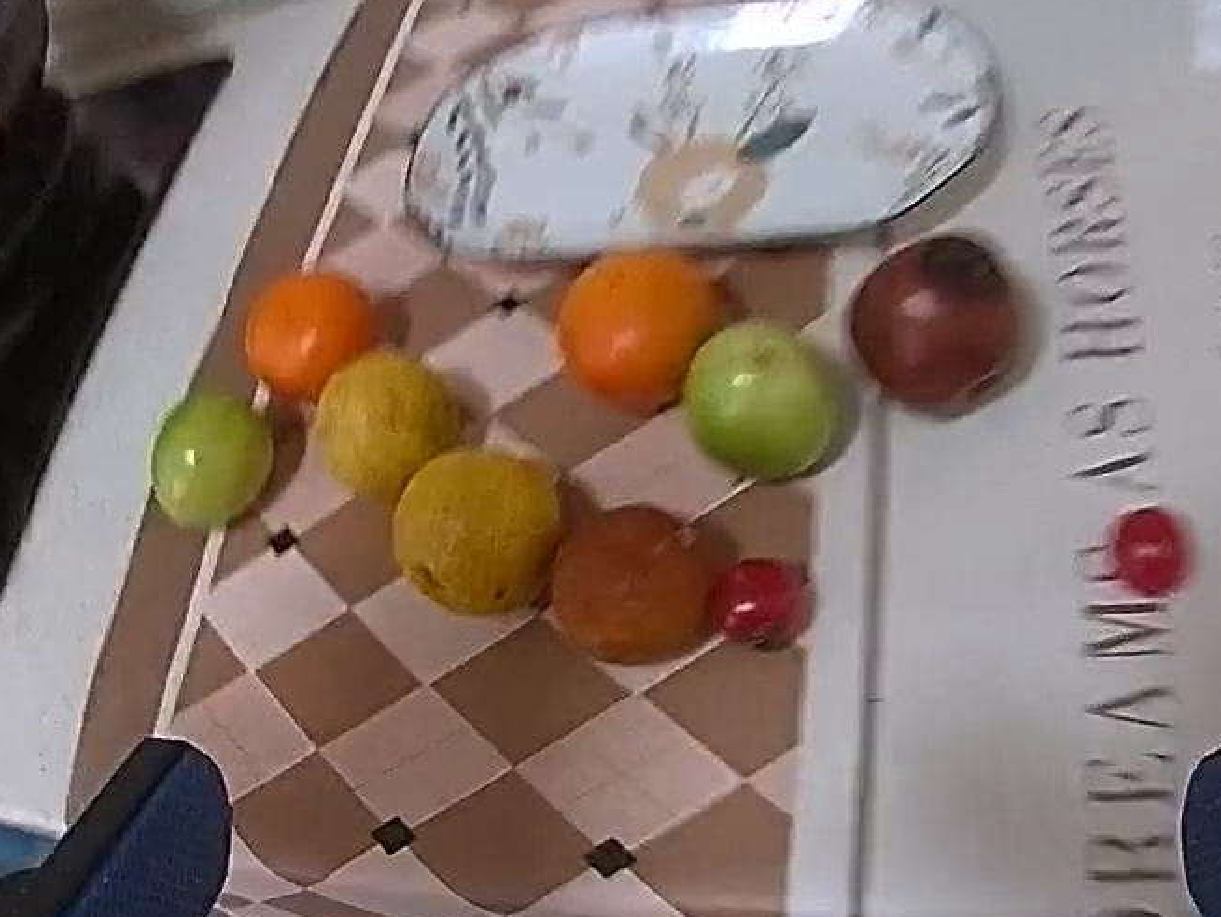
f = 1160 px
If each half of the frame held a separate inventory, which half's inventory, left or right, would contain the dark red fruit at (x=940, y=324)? Right
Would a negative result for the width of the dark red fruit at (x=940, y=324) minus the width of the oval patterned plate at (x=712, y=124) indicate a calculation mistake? No
